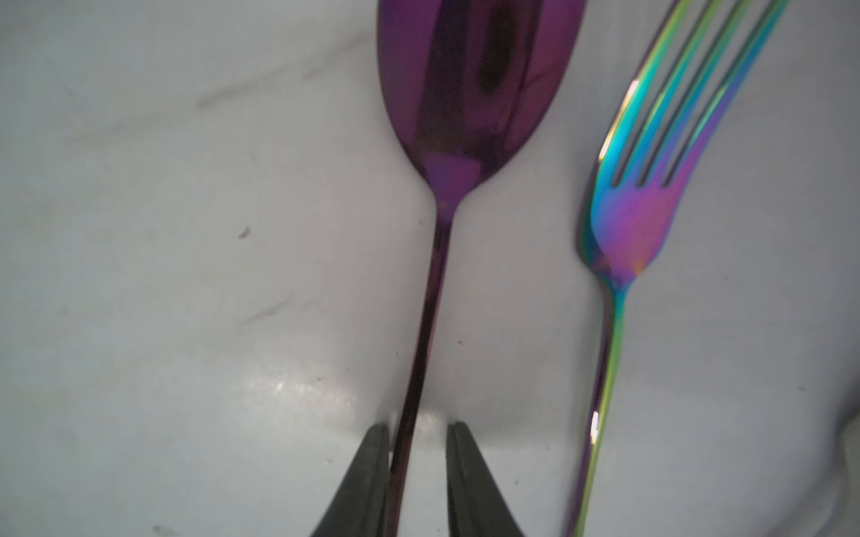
| required lateral move for the rainbow fork | right |
